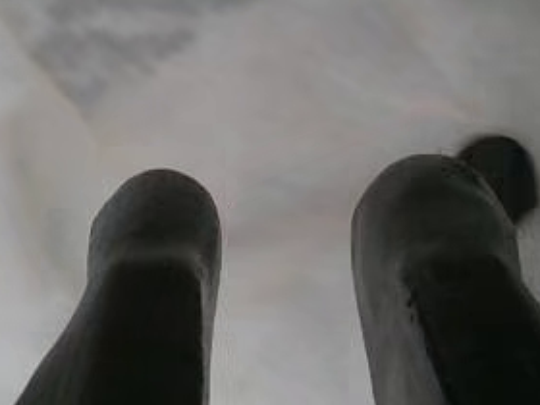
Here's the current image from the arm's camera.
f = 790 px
3D distance between the spot at pixel (x=417, y=305) and the spot at pixel (x=253, y=145): 540 mm.
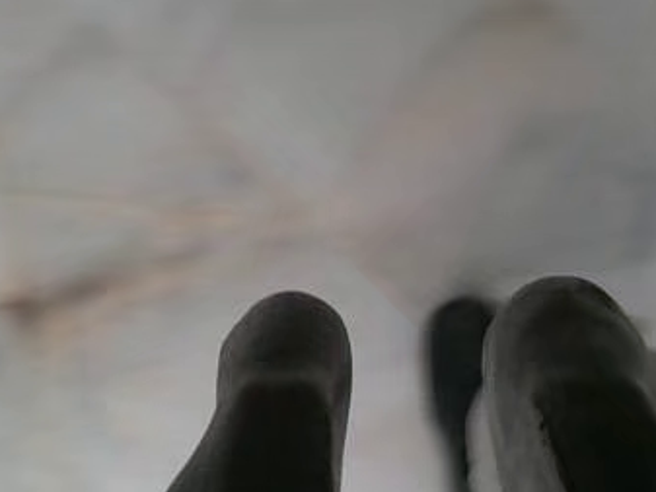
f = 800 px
3D distance between the spot at pixel (x=43, y=403) and the spot at pixel (x=45, y=349): 44 mm.
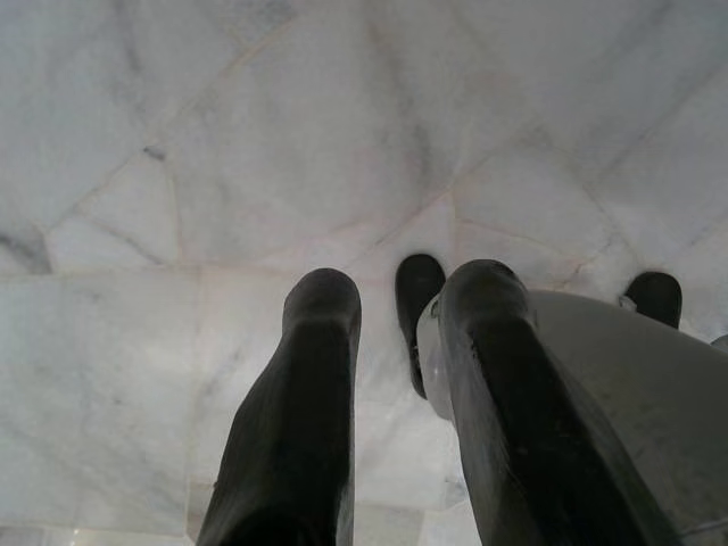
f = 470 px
3D distance between the spot at pixel (x=142, y=74) and the spot at pixel (x=324, y=126): 247 mm.
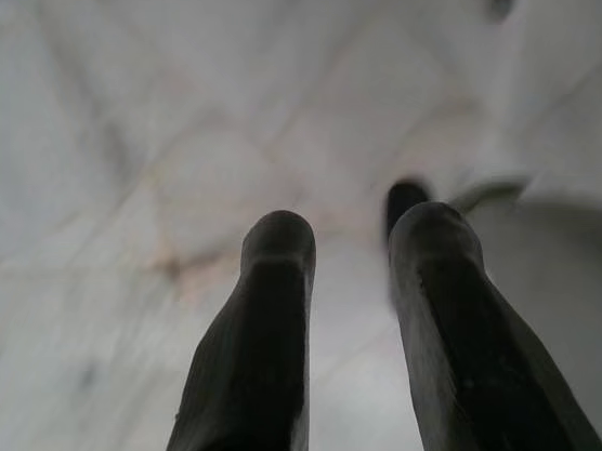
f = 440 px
3D distance between the spot at pixel (x=193, y=95) and the spot at pixel (x=125, y=54): 113 mm.
